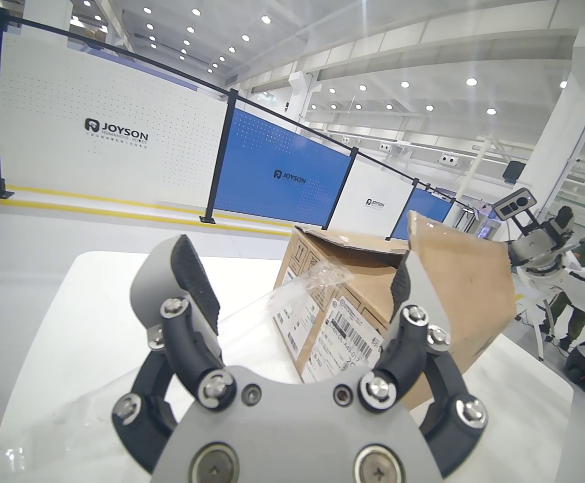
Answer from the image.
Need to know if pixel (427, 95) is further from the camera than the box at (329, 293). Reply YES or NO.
YES
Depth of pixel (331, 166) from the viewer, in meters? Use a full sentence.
Measured from the camera, pixel (331, 166) is 2.501 m away.
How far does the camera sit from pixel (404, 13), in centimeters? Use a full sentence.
The z-distance from the camera to pixel (404, 13) is 368.2 cm.
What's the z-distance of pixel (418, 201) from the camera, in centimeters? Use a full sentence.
Measured from the camera, pixel (418, 201) is 336.6 cm away.
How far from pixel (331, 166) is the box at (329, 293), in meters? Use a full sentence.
As the crow flies, the box at (329, 293) to pixel (331, 166) is 2.454 m.
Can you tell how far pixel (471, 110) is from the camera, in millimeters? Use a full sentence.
Pixel (471, 110) appears at a camera distance of 4909 mm.
